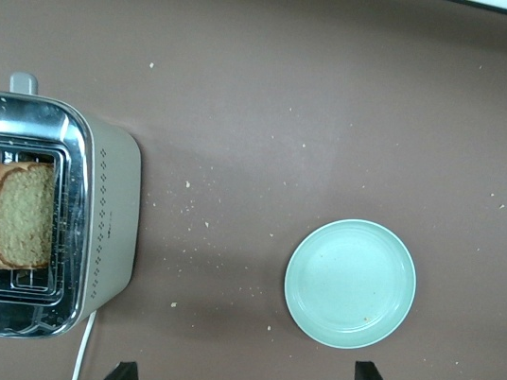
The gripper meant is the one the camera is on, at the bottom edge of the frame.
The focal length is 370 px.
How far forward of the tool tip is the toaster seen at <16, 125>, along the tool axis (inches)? 7.9 in or so.
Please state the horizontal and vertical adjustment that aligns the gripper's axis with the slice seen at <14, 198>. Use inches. Go 9.0 in left and 3.0 in up.
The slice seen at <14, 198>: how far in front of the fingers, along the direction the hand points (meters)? 0.181 m in the pointing direction.
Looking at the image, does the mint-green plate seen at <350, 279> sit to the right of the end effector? yep
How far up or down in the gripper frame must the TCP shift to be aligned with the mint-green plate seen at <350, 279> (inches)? You'd move 1.9 in down.
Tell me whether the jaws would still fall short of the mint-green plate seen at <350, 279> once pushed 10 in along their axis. yep
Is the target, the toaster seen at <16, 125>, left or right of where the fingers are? The answer is left.
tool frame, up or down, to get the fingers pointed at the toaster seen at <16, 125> Move up.
